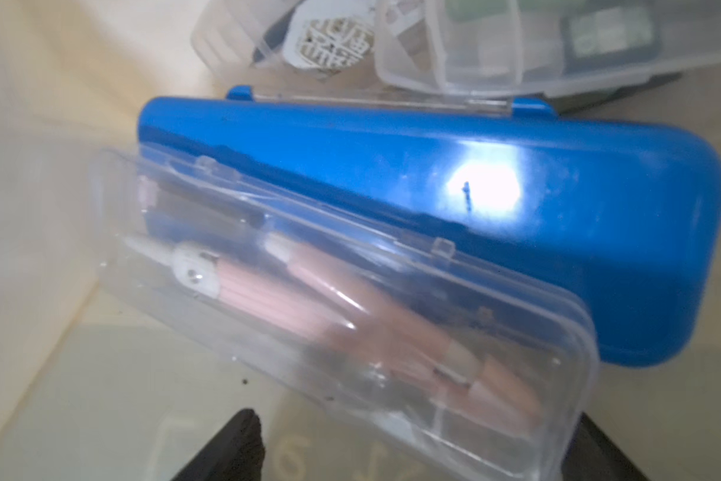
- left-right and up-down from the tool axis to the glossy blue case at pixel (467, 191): Right: 0.014 meters and up: 0.045 meters.
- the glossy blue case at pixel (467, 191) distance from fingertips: 0.053 meters.
